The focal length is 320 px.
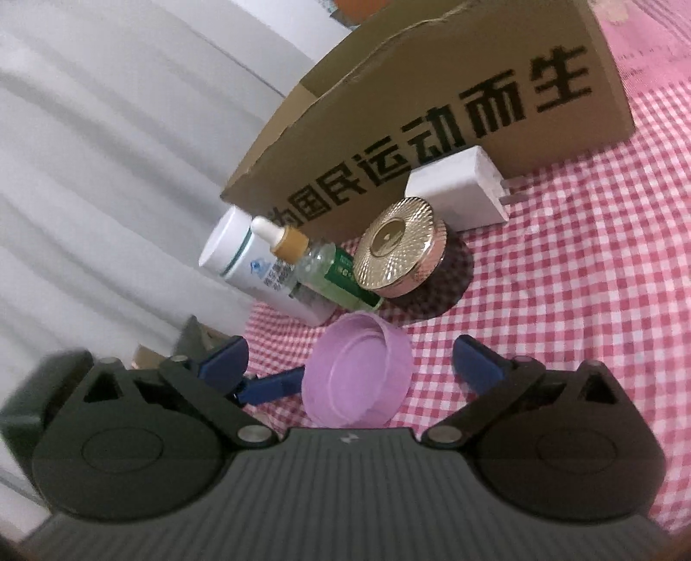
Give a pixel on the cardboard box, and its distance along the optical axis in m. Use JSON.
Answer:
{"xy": [432, 108], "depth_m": 0.148}

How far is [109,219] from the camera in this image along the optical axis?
855 mm

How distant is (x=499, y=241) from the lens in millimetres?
164

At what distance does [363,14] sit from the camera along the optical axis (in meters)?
0.872

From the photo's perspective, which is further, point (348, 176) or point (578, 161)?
point (348, 176)

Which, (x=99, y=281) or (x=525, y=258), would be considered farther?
(x=99, y=281)

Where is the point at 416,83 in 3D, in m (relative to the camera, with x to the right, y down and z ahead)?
(0.032, -0.088, 0.136)

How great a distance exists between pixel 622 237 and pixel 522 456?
0.386 feet

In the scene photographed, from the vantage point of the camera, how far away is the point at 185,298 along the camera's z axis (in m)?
1.002

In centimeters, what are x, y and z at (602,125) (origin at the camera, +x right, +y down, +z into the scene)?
(13.1, -7.3, 11.7)

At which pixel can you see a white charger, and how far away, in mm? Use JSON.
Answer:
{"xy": [458, 194], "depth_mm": 158}

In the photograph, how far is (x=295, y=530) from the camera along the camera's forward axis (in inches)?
1.35

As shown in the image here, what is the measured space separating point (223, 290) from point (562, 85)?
3.651ft

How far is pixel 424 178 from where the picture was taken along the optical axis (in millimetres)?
173

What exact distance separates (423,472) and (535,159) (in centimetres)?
17.3

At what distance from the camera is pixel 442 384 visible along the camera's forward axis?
0.147 meters

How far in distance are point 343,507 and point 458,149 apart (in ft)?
0.576

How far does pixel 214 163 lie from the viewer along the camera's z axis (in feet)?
3.887
